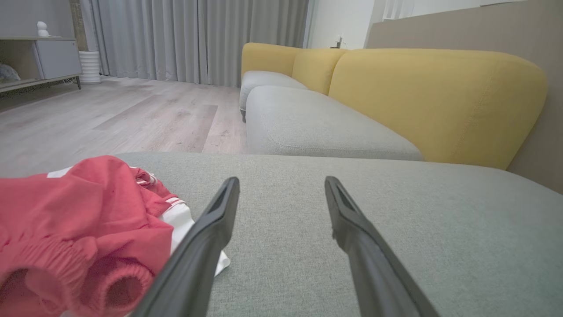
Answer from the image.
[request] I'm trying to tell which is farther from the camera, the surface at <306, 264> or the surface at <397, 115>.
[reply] surface at <397, 115>
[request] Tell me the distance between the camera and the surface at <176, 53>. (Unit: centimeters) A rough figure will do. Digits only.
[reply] 308
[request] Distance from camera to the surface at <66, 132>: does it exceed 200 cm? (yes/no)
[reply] No.
